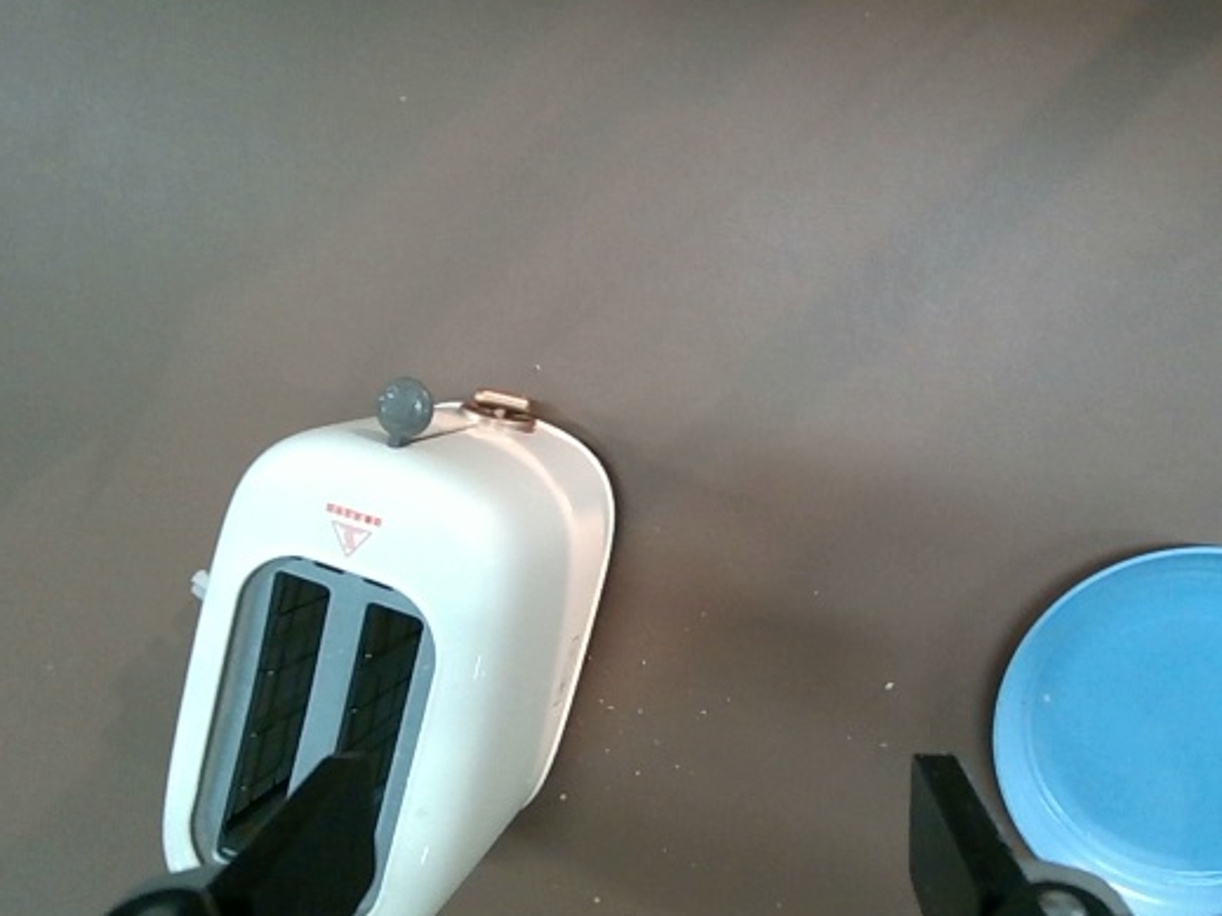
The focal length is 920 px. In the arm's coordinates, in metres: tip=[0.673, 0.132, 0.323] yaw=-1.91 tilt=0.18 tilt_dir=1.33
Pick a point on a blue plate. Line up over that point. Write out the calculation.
Blue plate: pixel (1216, 738)
Where the gripper would land: (795, 479)
Gap right in the image ≈ 0.215 m
Gap up in the image ≈ -0.131 m
Image right, in the arm's axes = (cos(yaw), sin(yaw)) = (cos(-1.91), sin(-1.91)) = (-0.333, -0.943)
Image up, in the arm's axes = (-sin(yaw), cos(yaw)) = (0.943, -0.333)
Move = gap right * image right + gap up * image up = 0.215 * (-0.333, -0.943) + (-0.131) * (0.943, -0.333) = (-0.195, -0.159) m
Target = tip + move = (0.673, 0.132) + (-0.195, -0.159) = (0.478, -0.027) m
Length of the move = sqrt((-0.195)^2 + (-0.159)^2) = 0.252 m
Lined up before the move (within 0.02 m)? 0.252 >= 0.02, so no
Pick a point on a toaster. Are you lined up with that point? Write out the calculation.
Toaster: pixel (399, 589)
Where the gripper would land: (795, 479)
Gap right in the image ≈ -0.142 m
Gap up in the image ≈ -0.018 m
Image right, in the arm's axes = (cos(yaw), sin(yaw)) = (cos(-1.91), sin(-1.91)) = (-0.333, -0.943)
Image up, in the arm's axes = (-sin(yaw), cos(yaw)) = (0.943, -0.333)
Move = gap right * image right + gap up * image up = -0.142 * (-0.333, -0.943) + (-0.018) * (0.943, -0.333) = (0.030, 0.140) m
Target = tip + move = (0.673, 0.132) + (0.030, 0.140) = (0.703, 0.272) m
Length of the move = sqrt(0.030^2 + 0.140^2) = 0.143 m
Lined up (within 0.02 m)? 0.143 >= 0.02, so no
